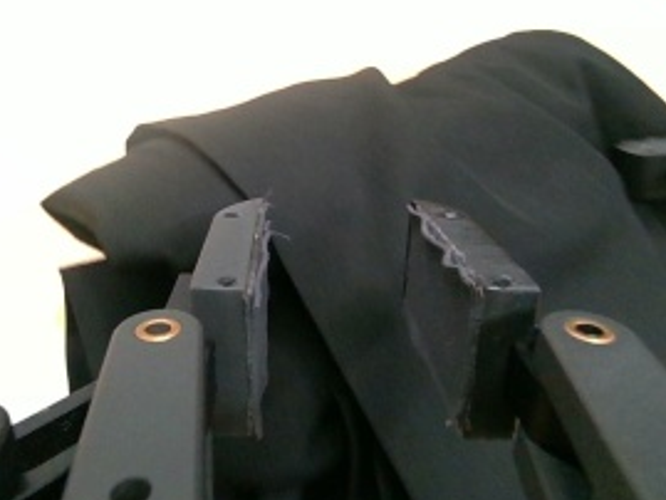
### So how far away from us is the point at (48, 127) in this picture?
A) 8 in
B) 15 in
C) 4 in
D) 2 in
A

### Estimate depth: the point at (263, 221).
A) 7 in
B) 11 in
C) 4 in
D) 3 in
C

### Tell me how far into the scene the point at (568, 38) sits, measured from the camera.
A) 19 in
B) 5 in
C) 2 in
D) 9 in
D

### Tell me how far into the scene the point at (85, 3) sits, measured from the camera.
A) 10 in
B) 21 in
A

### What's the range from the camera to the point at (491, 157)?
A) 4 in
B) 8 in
B

